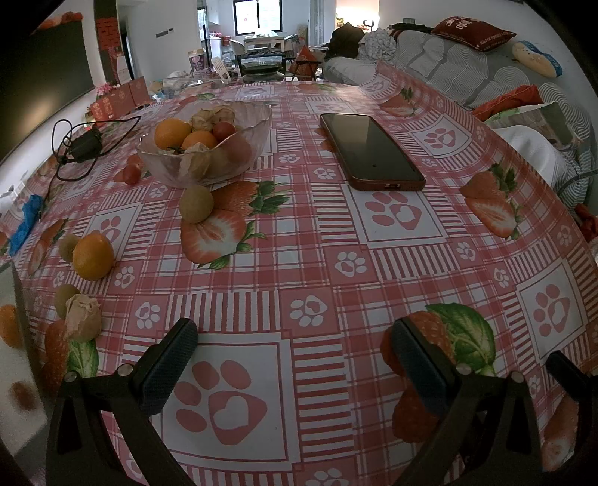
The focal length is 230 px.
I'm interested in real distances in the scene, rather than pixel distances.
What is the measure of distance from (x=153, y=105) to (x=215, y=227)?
1.604 feet

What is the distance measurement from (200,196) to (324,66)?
7.971 ft

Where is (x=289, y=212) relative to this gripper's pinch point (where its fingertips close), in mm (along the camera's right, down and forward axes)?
(-3, -65, 30)

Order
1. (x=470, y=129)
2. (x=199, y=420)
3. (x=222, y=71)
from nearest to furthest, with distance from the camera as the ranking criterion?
(x=199, y=420), (x=470, y=129), (x=222, y=71)

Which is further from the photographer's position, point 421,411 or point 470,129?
point 470,129

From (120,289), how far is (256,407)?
0.384 feet

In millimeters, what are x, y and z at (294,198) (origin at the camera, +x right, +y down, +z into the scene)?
(1, -42, 169)

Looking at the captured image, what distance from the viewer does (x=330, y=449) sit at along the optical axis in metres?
0.08

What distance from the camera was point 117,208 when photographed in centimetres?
17.4

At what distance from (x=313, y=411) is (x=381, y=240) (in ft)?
0.37

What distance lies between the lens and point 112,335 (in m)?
0.10

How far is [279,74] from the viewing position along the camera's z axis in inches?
22.66

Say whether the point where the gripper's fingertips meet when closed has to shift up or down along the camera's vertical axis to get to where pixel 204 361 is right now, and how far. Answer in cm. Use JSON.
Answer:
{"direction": "down", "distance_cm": 1.9}

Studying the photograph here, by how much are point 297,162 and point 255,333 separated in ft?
0.51

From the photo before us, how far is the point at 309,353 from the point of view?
10.5 centimetres

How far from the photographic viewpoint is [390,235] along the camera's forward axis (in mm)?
149

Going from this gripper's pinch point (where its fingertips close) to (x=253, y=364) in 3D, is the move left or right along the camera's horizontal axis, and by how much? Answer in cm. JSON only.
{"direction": "left", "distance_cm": 1.9}

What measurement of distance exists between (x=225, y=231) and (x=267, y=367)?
9.2cm

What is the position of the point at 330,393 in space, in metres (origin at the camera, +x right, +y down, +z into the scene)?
(0.017, 0.065, 0.093)

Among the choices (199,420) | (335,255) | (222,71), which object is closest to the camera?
(199,420)

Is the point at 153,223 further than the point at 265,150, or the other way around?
the point at 265,150

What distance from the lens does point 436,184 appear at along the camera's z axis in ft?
0.61

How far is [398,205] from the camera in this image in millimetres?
167

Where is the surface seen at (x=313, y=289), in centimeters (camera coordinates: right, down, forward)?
(1.1, 1.9, 12.6)

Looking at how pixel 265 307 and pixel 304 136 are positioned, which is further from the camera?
pixel 304 136

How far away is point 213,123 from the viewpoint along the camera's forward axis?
0.18 metres

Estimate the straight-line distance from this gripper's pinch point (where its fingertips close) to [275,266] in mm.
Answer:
30
